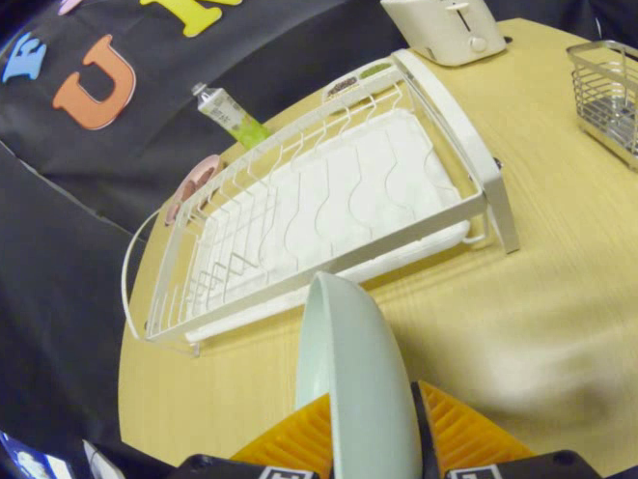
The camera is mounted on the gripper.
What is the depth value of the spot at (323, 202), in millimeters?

It's 348 mm away.

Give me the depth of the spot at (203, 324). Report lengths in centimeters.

Roughly 29.5 cm from the viewpoint.

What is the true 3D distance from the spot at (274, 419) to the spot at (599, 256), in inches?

Around 12.1 in.

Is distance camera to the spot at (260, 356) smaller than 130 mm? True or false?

False.

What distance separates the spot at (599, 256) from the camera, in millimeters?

It's 145 mm away.

